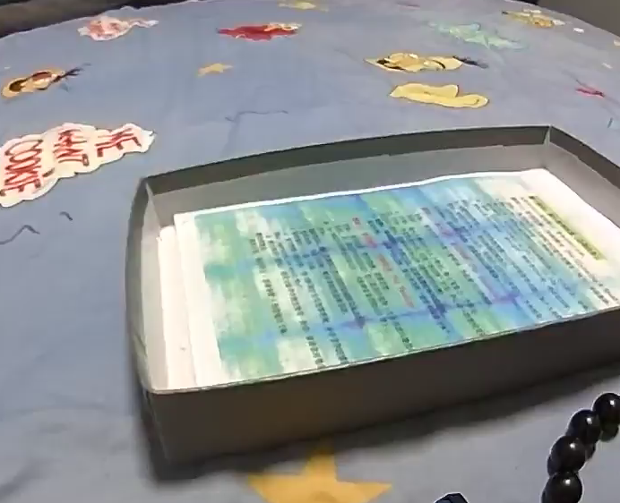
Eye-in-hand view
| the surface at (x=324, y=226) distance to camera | 32.6 cm |
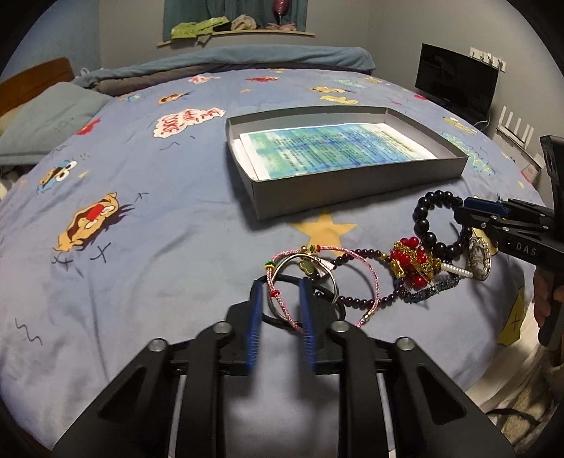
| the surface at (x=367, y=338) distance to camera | 6.9 cm |
